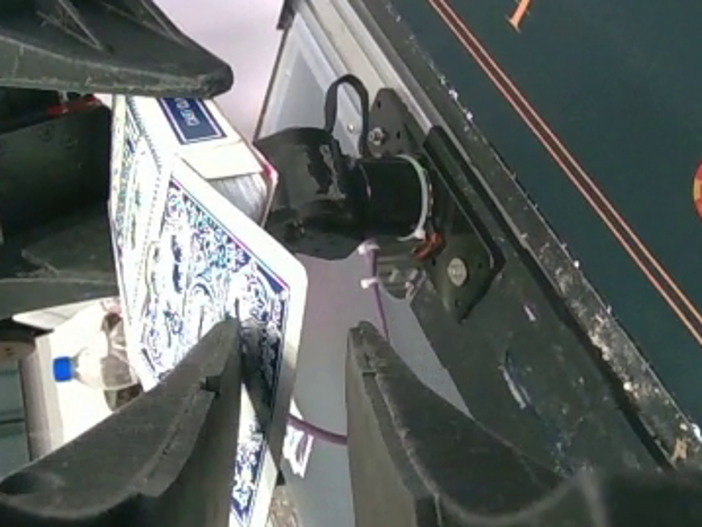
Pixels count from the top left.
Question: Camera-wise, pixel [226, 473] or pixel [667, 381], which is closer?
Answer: pixel [226, 473]

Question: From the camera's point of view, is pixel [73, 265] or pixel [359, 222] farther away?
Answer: pixel [359, 222]

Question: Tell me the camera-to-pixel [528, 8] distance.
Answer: around 476 mm

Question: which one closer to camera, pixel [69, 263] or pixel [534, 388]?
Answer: pixel [69, 263]

